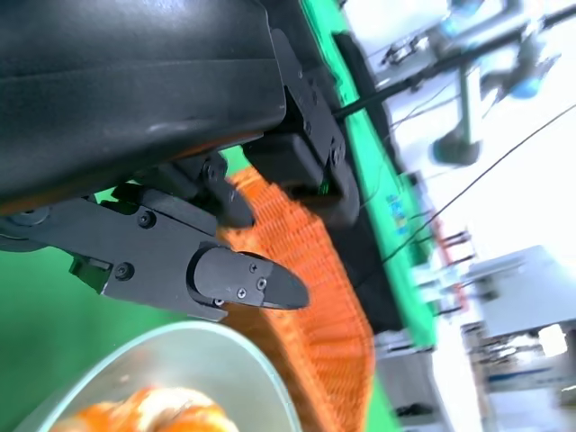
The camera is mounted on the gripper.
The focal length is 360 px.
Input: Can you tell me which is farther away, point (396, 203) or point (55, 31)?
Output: Comparing how far point (396, 203) and point (55, 31) are from the camera, the farther is point (396, 203).
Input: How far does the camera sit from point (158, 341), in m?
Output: Measured from the camera, point (158, 341) is 0.189 m away.
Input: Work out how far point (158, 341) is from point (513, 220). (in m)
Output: A string stretched from point (158, 341) to point (513, 220) would measure 1.992 m.
